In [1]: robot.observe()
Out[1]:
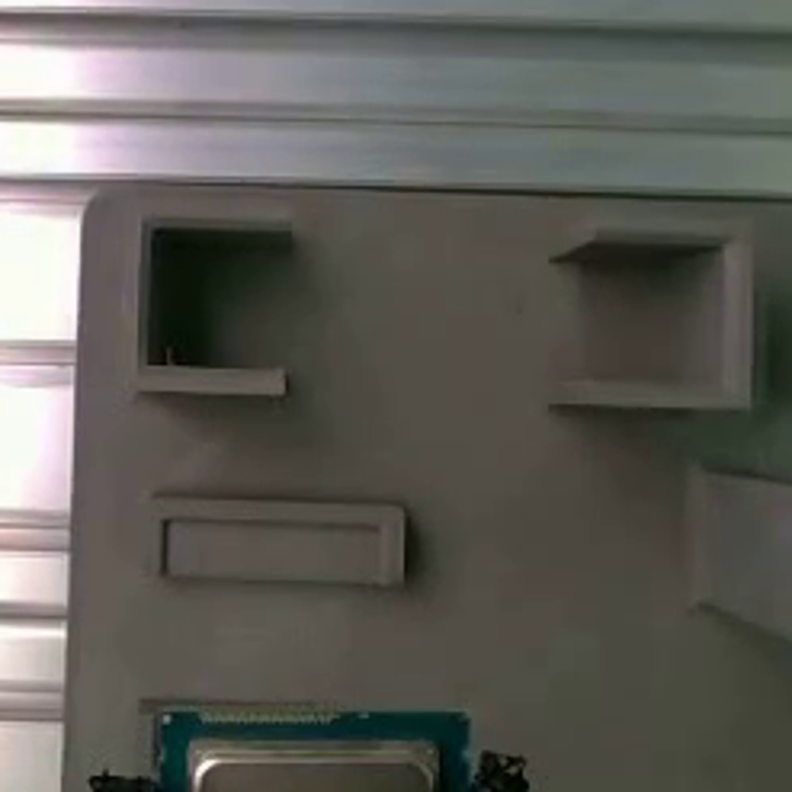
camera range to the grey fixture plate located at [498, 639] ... 29 centimetres
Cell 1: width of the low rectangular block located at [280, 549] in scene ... 2 centimetres
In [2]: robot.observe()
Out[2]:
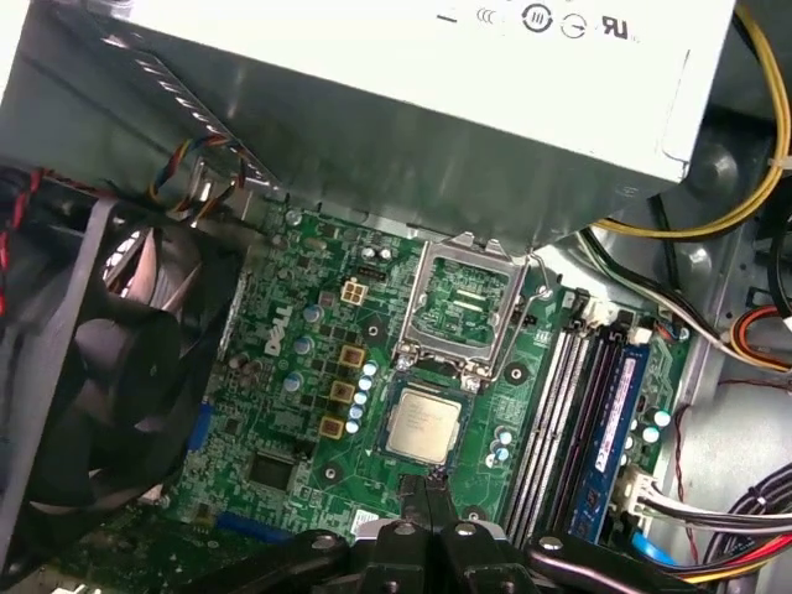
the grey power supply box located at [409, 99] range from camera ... 11 centimetres
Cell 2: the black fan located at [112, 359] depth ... 13 centimetres
